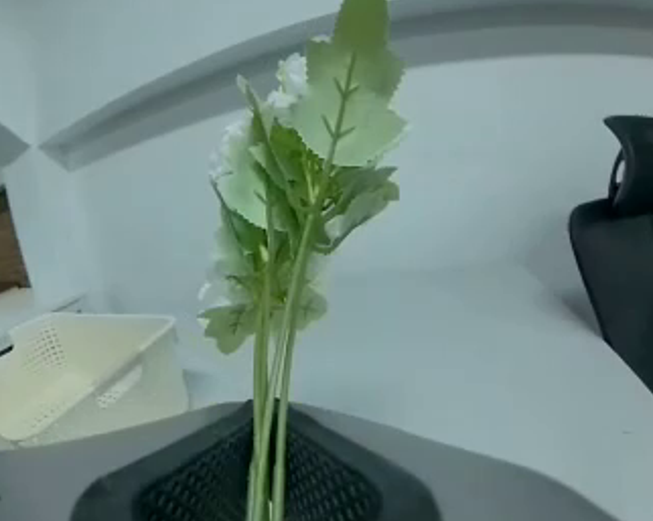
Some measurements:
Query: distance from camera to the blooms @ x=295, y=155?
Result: The camera is 11.5cm from the blooms @ x=295, y=155.
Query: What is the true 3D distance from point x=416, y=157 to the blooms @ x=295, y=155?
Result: My estimate is 87.9cm.
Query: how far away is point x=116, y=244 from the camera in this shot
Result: The depth is 122.2cm.
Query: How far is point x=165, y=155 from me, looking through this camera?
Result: Maybe 105.0cm.
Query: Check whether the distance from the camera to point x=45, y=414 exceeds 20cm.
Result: Yes
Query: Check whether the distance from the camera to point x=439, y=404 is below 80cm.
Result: Yes
